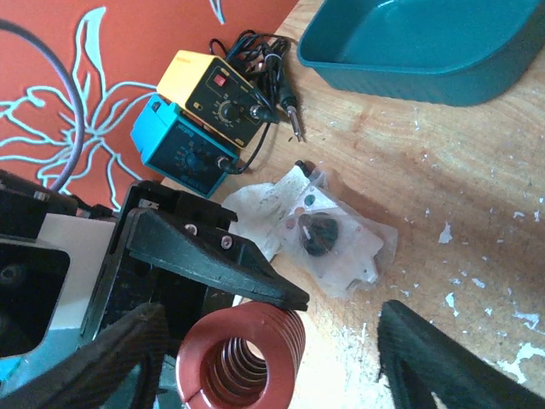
Let me know the depth of pixel (33, 83). A rough figure will do. Answer: 52 cm
Which one is more in the foreground, pixel (202, 267) or pixel (229, 105)? Answer: pixel (202, 267)
Which of pixel (307, 146) and pixel (157, 14) is at the front, depth-wise? Answer: pixel (307, 146)
closer to camera: pixel (507, 162) or pixel (288, 118)? Answer: pixel (507, 162)
